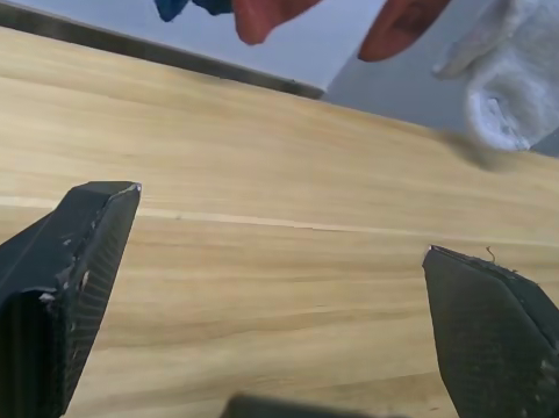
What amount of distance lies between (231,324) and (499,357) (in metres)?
0.145

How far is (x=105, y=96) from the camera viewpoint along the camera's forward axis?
26.1cm

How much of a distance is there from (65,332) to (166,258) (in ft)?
0.507

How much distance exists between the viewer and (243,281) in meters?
0.222

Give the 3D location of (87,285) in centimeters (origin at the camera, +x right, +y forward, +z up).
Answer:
(-2.9, 6.7, -1.1)

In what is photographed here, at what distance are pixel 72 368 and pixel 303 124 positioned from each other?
26.7cm

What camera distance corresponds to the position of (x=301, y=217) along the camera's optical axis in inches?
10.30

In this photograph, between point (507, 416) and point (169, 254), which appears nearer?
point (507, 416)

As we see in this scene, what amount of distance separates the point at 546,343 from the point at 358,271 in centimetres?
18.5

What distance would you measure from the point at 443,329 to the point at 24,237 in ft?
0.264

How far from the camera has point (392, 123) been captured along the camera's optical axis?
0.369 metres

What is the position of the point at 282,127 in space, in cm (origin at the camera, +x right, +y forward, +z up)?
(0.1, 30.5, 5.4)

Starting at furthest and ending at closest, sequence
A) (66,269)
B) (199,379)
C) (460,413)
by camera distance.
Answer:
(199,379) → (460,413) → (66,269)

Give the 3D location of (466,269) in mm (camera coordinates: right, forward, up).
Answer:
(36, 90, -12)

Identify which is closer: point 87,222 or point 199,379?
point 87,222

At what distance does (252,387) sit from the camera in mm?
195

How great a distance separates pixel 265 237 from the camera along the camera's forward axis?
0.242m

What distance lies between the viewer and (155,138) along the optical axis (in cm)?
25.5

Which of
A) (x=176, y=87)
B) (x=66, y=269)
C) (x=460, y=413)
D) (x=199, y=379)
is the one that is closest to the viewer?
(x=66, y=269)

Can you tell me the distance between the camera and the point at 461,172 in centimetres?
37.4

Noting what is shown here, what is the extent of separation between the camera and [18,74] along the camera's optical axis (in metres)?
0.246

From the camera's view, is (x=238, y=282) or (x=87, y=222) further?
(x=238, y=282)

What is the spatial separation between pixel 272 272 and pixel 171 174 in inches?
2.96
